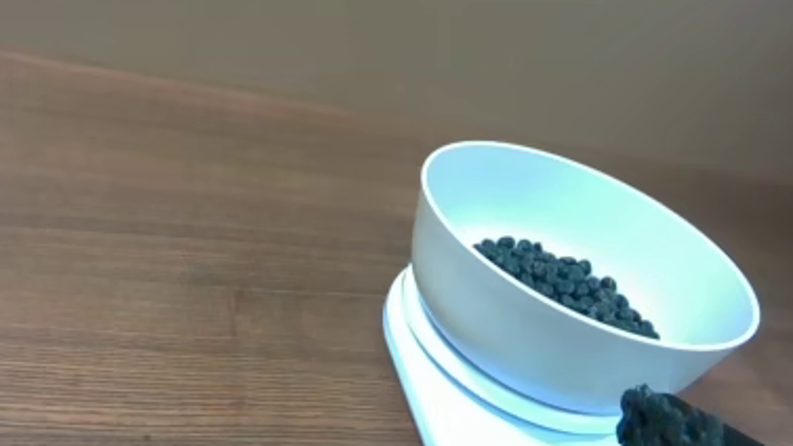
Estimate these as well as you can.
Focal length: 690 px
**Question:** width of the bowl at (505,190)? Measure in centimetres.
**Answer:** 13.6

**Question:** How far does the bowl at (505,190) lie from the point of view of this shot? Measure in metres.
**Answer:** 0.406

